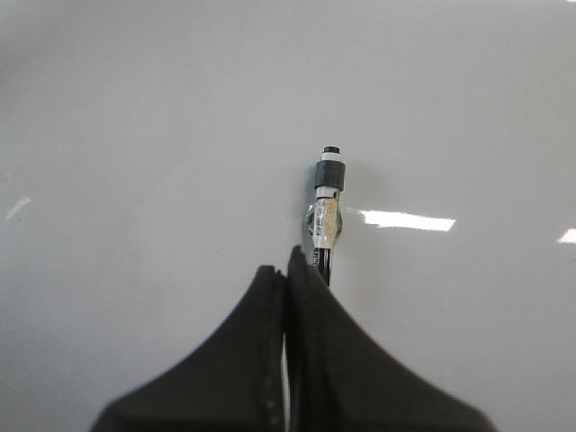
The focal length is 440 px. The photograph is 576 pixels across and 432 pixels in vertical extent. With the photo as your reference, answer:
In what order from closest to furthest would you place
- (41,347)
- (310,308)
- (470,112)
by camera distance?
(310,308)
(41,347)
(470,112)

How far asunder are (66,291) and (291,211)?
18.7 cm

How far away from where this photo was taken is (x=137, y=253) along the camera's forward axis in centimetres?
35.5

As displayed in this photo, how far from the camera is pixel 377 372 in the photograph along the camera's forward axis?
71 millimetres

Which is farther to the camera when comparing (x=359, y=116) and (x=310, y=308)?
(x=359, y=116)

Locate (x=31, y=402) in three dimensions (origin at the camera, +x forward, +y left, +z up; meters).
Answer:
(0.334, 0.194, -0.156)

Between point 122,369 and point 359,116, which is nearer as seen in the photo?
point 122,369

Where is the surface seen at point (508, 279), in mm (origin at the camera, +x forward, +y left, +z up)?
(366, -181, -69)

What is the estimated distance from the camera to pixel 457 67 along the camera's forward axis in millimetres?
397

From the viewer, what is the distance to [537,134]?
0.39 meters

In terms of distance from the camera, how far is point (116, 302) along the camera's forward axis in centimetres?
34.8

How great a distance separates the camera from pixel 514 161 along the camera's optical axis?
384mm

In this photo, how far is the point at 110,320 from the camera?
346 mm

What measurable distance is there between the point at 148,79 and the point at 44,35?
0.10 meters

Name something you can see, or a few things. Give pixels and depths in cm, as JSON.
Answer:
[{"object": "whiteboard", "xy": [135, 135], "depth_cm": 36.9}, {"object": "marker", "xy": [327, 211], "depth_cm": 33.7}]

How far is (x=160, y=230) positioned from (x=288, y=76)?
17.0 cm

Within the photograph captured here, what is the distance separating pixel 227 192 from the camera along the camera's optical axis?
0.37 metres

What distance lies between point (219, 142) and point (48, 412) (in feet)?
0.80
